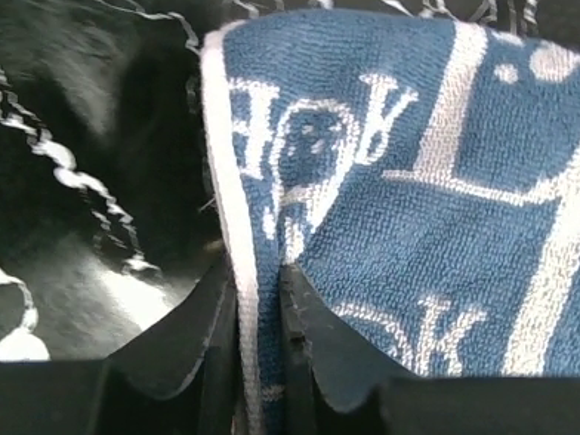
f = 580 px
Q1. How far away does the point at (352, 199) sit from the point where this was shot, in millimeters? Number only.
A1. 147

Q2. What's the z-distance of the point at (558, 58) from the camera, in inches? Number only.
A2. 6.6

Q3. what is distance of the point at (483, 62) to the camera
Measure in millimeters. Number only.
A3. 162

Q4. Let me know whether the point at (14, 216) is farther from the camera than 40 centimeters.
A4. no

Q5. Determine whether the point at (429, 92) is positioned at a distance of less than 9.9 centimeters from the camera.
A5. no

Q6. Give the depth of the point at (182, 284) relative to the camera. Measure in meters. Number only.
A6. 0.203

